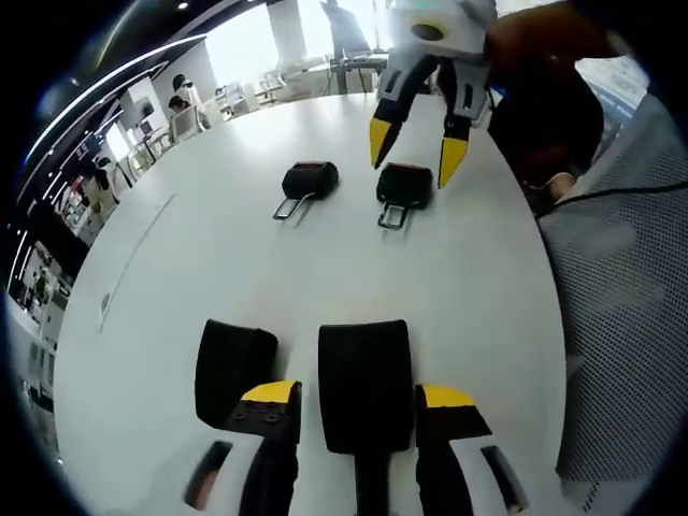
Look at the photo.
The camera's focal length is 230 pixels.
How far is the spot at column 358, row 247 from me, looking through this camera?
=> about 19.1 centimetres
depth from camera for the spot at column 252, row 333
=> about 12.7 centimetres
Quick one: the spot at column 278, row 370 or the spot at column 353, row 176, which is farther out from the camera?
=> the spot at column 353, row 176
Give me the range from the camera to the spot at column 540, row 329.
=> about 13.4 centimetres
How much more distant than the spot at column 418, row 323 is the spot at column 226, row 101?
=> about 234.7 centimetres
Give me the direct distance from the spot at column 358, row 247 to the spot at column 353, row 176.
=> about 10.6 centimetres
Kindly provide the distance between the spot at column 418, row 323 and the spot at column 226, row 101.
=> about 433.7 centimetres
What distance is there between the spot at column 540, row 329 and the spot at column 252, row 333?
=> about 20.9 centimetres
